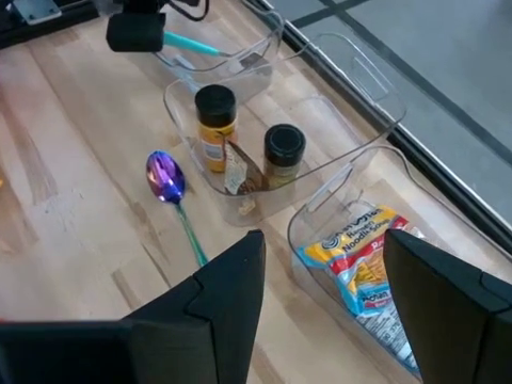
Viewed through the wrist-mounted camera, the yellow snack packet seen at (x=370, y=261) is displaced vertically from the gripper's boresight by fourteen centimetres down.
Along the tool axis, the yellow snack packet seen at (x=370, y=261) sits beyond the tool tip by twenty-two centimetres.
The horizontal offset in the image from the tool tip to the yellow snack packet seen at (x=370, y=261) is six centimetres right.
